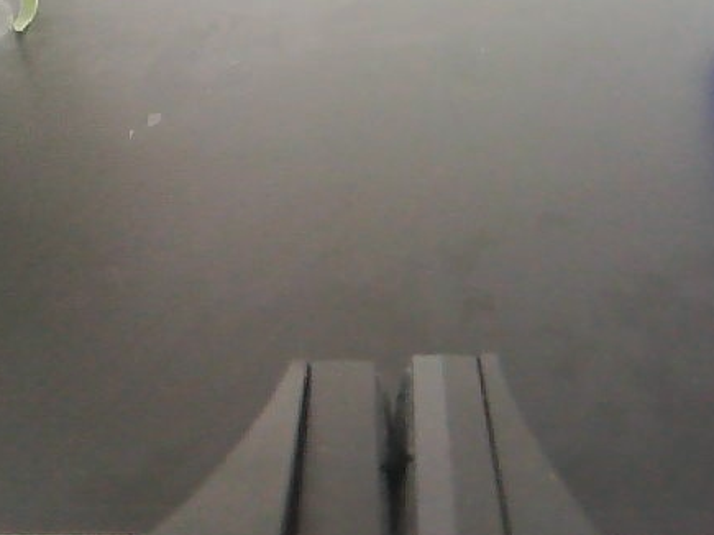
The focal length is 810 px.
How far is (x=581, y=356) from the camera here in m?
0.293

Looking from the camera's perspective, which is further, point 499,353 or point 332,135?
point 332,135

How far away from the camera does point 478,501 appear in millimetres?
85

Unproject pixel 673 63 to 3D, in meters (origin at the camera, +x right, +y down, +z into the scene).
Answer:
(0.184, -0.118, 0.456)

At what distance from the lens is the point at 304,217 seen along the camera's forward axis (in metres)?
0.371

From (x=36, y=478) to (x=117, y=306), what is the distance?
0.263 ft

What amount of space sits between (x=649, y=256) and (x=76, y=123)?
31.3cm

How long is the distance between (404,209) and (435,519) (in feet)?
0.956

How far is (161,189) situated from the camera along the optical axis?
0.398 m

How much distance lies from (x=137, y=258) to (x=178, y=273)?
0.023 meters

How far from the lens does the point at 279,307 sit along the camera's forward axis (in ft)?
1.071

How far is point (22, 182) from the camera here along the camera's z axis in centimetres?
41.2

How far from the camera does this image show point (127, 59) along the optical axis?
515 millimetres

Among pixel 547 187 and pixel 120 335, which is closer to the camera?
pixel 120 335

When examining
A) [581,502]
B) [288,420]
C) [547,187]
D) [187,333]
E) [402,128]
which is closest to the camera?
[288,420]

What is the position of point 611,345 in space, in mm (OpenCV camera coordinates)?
(93, 29, 296)

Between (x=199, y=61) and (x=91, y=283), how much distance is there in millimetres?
208

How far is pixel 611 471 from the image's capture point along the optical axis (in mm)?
257

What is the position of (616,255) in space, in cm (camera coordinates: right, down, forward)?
(10.8, -0.5, 33.3)

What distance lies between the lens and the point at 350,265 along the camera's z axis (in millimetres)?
343

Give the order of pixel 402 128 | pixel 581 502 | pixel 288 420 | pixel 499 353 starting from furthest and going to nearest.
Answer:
pixel 402 128 → pixel 499 353 → pixel 581 502 → pixel 288 420

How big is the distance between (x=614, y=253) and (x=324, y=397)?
255 millimetres

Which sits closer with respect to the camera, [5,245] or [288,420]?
[288,420]
